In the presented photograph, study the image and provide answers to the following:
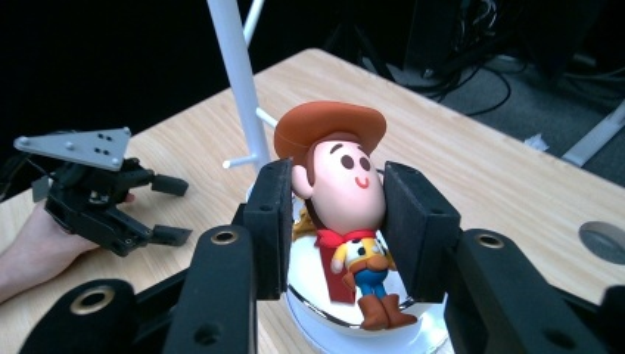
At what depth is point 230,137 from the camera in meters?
0.48

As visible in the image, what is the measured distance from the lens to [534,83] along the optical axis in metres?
1.52

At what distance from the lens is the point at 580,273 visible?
0.985 feet

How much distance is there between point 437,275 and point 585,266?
0.33 metres

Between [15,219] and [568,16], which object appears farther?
[568,16]

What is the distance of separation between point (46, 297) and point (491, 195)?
0.50 metres

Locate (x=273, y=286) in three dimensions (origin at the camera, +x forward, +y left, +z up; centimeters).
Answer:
(7.8, 0.9, -2.7)

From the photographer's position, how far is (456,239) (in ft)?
0.23

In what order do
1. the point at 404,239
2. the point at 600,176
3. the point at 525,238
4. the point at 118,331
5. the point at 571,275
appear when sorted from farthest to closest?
the point at 600,176
the point at 525,238
the point at 571,275
the point at 404,239
the point at 118,331

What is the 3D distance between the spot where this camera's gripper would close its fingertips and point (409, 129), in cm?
37.5

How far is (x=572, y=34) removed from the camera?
3.781ft

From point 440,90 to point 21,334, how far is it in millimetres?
1593

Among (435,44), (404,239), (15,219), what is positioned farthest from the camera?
(435,44)

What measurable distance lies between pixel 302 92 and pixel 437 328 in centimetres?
40.4

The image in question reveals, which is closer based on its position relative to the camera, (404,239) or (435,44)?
(404,239)

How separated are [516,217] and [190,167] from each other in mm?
409

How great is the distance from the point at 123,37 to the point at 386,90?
598 mm

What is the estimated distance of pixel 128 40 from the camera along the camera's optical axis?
2.363 ft

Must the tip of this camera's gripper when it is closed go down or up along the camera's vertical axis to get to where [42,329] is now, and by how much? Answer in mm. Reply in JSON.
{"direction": "down", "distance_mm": 16}

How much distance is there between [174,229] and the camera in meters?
0.34

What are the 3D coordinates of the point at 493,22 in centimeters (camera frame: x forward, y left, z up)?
(153.4, -87.4, 74.2)

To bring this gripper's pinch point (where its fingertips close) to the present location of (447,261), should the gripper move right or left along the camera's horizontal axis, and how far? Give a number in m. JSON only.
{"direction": "right", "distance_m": 0.021}

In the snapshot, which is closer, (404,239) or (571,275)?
(404,239)

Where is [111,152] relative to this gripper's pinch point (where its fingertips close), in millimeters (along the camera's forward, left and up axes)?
(176, 190, 28)

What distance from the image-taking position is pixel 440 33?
1.33 meters

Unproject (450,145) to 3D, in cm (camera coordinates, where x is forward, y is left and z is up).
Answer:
(42.9, -18.6, 4.2)

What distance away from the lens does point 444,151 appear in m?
0.42
